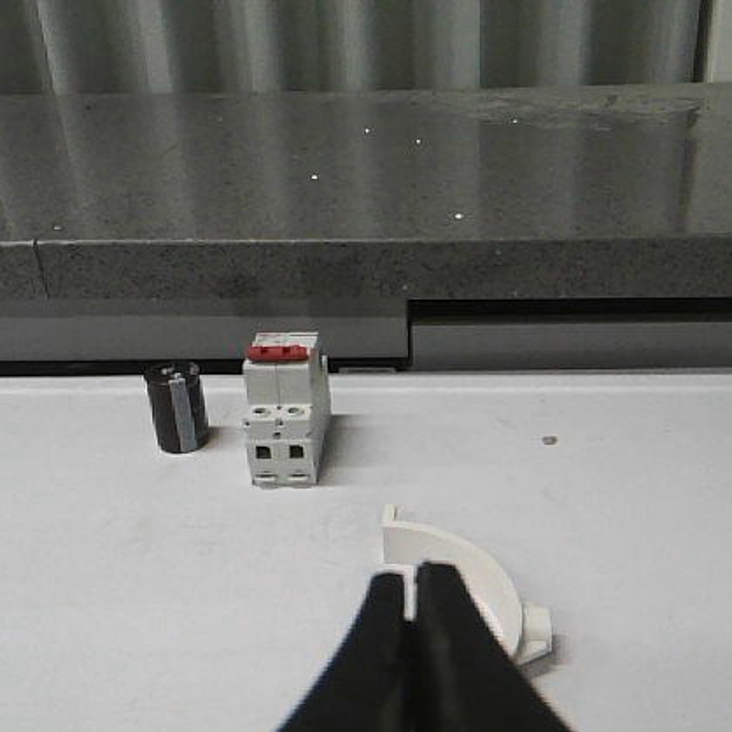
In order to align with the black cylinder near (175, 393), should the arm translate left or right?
Left, as far as I can tell.
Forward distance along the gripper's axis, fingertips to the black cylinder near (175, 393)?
Approx. 350 millimetres.
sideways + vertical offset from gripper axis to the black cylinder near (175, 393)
You'd move 137 millimetres left and 93 millimetres down.
